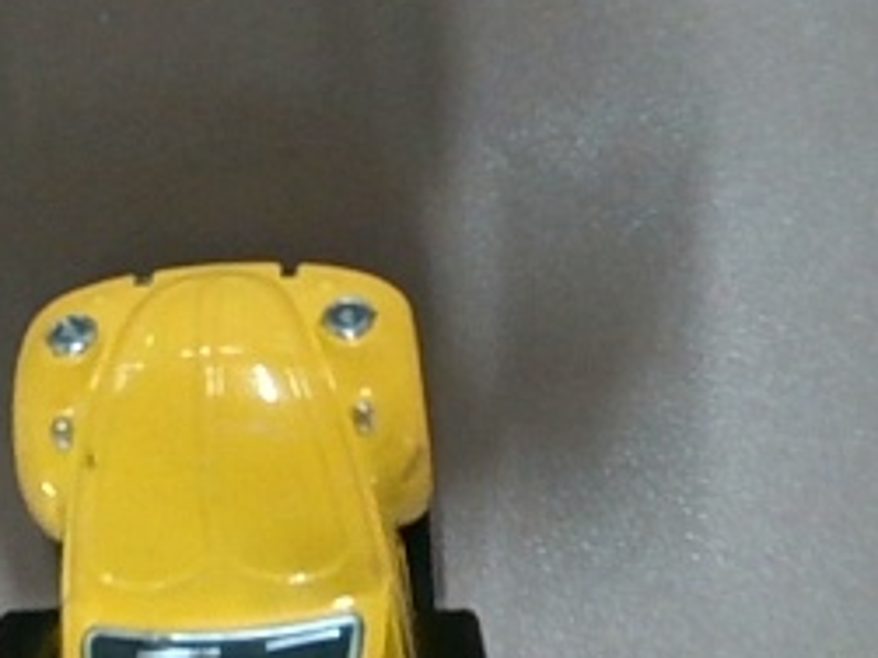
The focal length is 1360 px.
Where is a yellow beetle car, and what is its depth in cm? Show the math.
Pixel: (218, 421)
Edges: (63, 640), (409, 637)
Size in pixels = sqrt((409 - 63)**2 + (640 - 637)**2) = 346 px
Actual size ~ 3.4 cm
Depth = focal length * actual size / size in pixels = 1360 * 3.4 / 346 = 13.4 cm
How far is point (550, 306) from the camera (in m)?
0.164
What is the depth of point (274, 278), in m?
0.150
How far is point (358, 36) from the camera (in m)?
0.159
